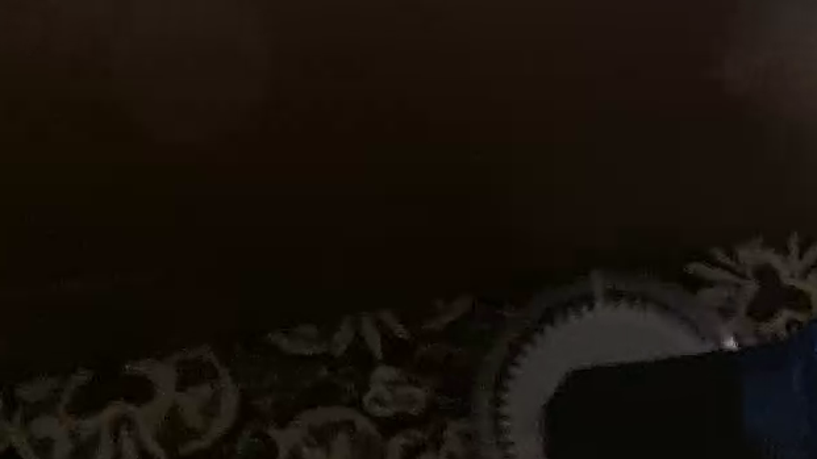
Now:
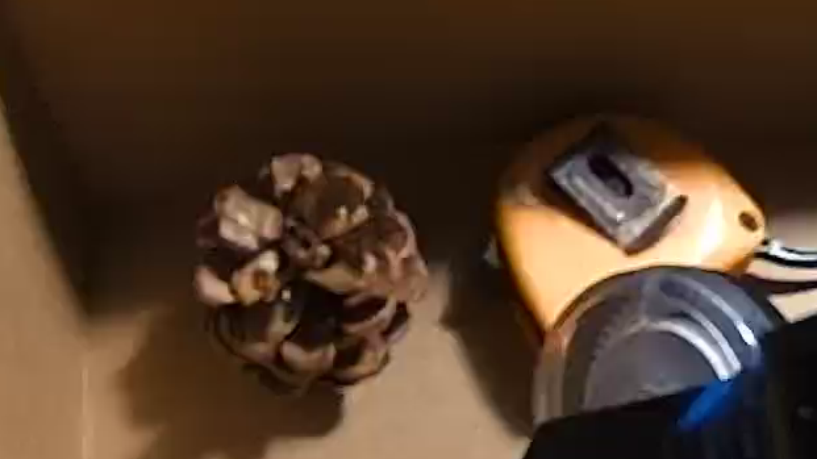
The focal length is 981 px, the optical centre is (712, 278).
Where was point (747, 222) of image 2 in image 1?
out of view
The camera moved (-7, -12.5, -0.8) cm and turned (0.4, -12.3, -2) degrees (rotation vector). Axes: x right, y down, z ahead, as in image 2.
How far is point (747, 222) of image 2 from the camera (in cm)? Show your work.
Match in image 1: out of view, so can't triangulate
Depth by eye ≈ 24.4 cm
